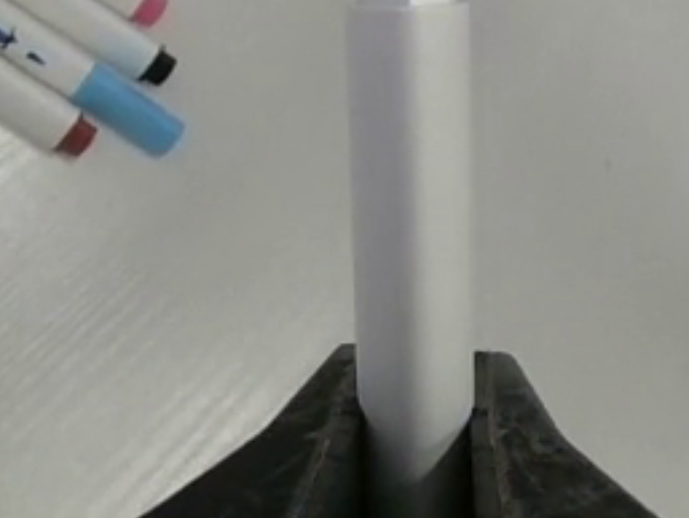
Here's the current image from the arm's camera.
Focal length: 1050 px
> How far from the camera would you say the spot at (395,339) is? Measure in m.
0.110
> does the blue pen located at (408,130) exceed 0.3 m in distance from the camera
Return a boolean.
False
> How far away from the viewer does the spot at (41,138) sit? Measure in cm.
29.0
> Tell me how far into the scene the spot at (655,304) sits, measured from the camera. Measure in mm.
408
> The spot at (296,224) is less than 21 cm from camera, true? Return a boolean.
False
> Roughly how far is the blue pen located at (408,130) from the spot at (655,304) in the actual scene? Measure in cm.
32.6
